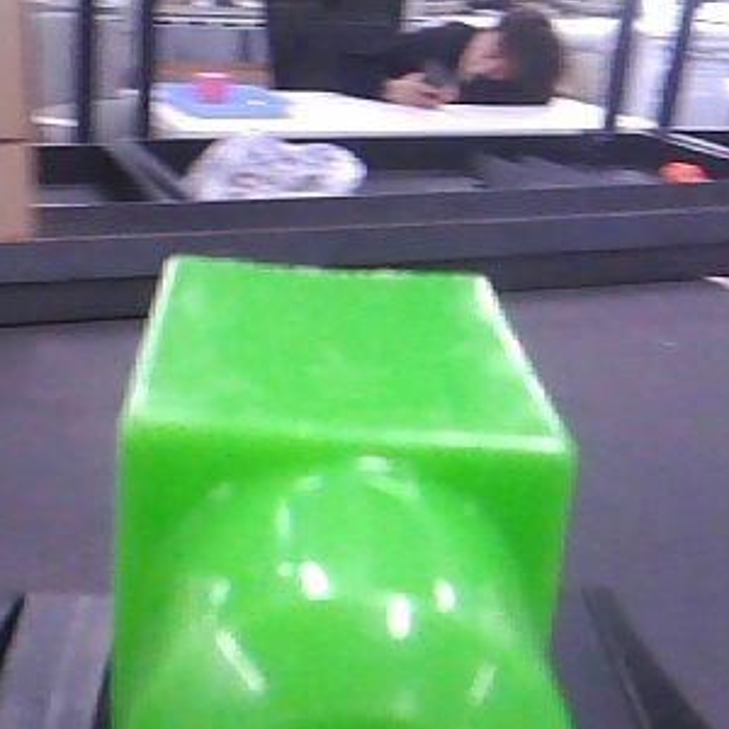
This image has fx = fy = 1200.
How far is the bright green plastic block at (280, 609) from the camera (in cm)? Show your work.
Actual size ~ 3.4 cm
Endpoints: (115, 609), (557, 609)
Apparent size = 557 - 115 = 442 px
Distance from the camera = focal length * actual size / apparent size = 1200 * 3.4 / 442 = 9.2 cm
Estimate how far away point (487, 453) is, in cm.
9.4
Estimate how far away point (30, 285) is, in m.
1.057
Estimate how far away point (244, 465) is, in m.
0.094
